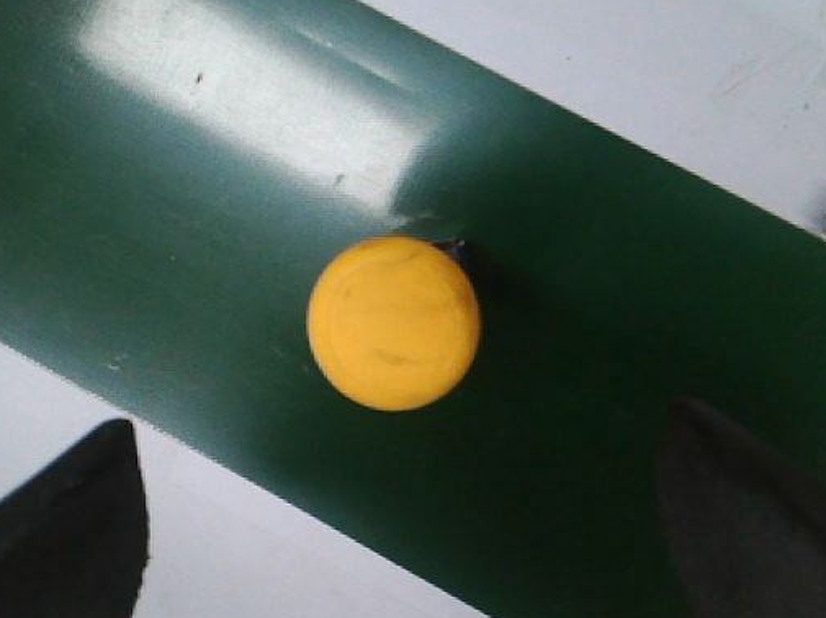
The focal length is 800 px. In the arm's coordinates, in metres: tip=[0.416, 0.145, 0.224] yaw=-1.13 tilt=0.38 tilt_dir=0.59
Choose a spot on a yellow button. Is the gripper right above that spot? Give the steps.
Yellow button: pixel (393, 311)
Where the gripper would land: (437, 363)
Gap right in the image ~ -0.005 m
Gap up in the image ~ 0.022 m
Image right, in the arm's axes = (cos(yaw), sin(yaw)) = (cos(-1.13), sin(-1.13)) = (0.427, -0.904)
Image up, in the arm's axes = (-sin(yaw), cos(yaw)) = (0.904, 0.427)
Move = gap right * image right + gap up * image up = -0.005 * (0.427, -0.904) + 0.022 * (0.904, 0.427) = (0.018, 0.014) m
Target = tip + move = (0.416, 0.145) + (0.018, 0.014) = (0.434, 0.159) m
Length of the move = sqrt(0.018**2 + 0.014**2) = 0.023 m
Lined up (within 0.02 m)? 0.023 >= 0.02, so no
